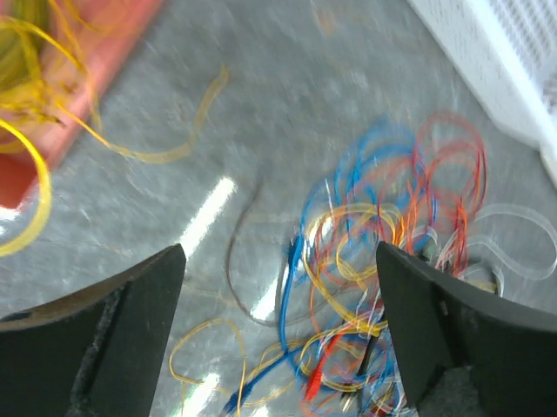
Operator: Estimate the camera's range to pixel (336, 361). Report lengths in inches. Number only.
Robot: 16.8
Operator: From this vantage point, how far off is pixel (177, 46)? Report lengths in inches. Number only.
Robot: 9.6
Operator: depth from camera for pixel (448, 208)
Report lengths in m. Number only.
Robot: 0.408
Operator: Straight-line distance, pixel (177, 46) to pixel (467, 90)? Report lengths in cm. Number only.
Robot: 29.4
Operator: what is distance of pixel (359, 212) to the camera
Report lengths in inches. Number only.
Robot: 14.1
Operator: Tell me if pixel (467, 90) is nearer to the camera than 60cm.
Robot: yes
